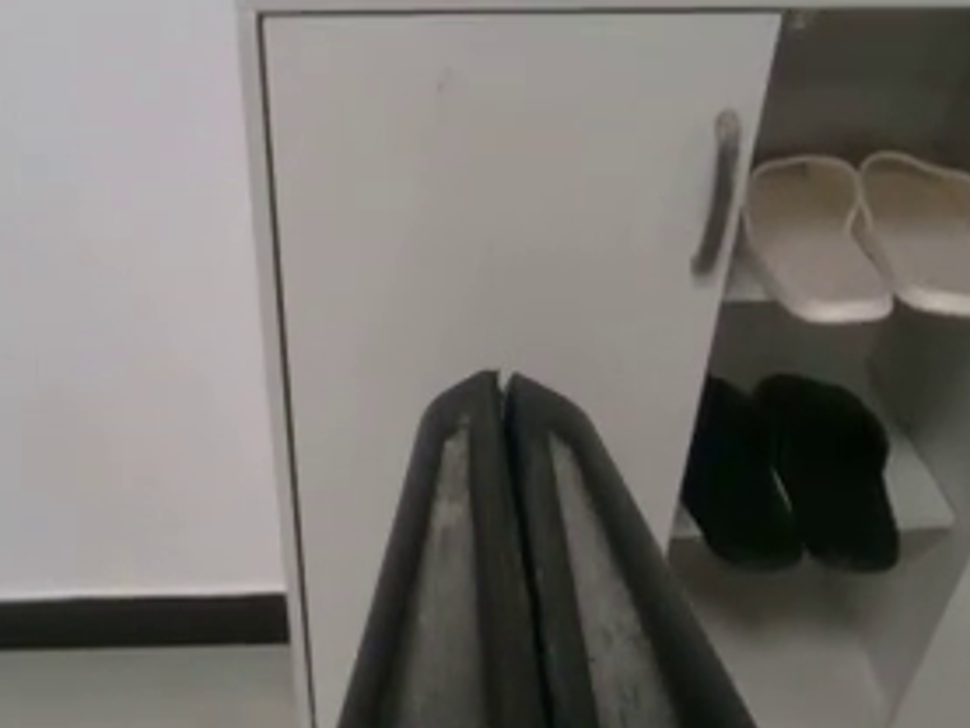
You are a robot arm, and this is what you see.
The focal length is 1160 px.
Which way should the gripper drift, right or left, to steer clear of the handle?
left
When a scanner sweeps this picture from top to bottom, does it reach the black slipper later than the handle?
yes
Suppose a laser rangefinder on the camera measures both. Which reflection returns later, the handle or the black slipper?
the black slipper
